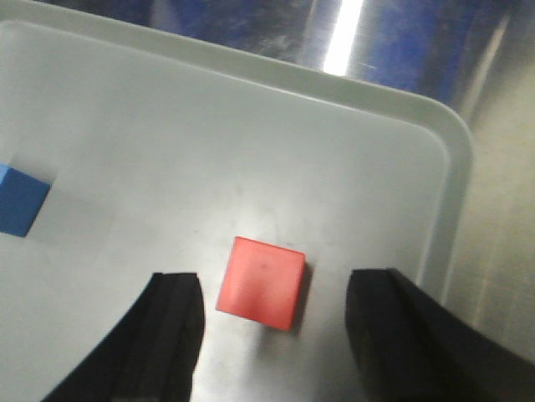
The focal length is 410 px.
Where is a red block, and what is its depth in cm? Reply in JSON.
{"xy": [261, 282], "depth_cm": 19.4}
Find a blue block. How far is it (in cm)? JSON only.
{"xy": [21, 202], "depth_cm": 24.2}
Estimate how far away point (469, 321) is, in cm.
22.0
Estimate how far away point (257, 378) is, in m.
0.218
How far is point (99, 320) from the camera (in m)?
0.233
